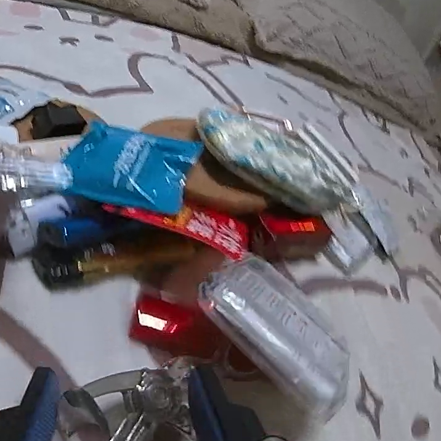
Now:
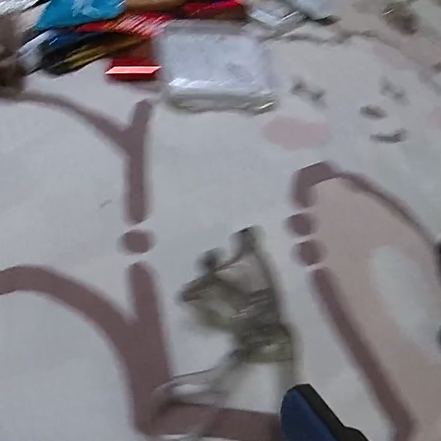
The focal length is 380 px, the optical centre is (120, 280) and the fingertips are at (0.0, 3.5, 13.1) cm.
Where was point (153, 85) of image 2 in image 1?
[192, 362]
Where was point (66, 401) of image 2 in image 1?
out of view
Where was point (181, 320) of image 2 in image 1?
out of view
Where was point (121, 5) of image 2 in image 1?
[179, 185]
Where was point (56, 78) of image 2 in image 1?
[52, 294]
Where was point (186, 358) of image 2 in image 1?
out of view
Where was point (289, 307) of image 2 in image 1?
out of view
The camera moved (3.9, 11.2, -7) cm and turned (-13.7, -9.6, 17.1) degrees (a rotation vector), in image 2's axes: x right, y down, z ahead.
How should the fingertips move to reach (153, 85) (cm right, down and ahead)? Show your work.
Same point in image 1: (192, 362)
Lens distortion: too large to triangulate
Depth: about 22.0 cm
Right of the camera: about 2.1 cm
Down from the camera: about -12.6 cm
From the fingertips = (right, down, depth) - fingertips = (2.1, -12.6, 22.0) - (0.0, 3.5, 13.1) = (2.1, -16.1, 8.9) cm
If I closed now, would that point be between the fingertips? no
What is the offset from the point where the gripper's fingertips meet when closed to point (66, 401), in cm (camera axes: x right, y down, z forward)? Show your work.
Same point in image 1: out of view, so can't triangulate
Depth: about 13.0 cm
Right of the camera: about -1.9 cm
Down from the camera: about 4.3 cm
From the fingertips = (right, down, depth) - fingertips = (-1.9, 4.3, 13.0) - (0.0, 3.5, 13.1) = (-1.9, 0.8, -0.1) cm
If I closed now, would that point be between the fingertips? yes
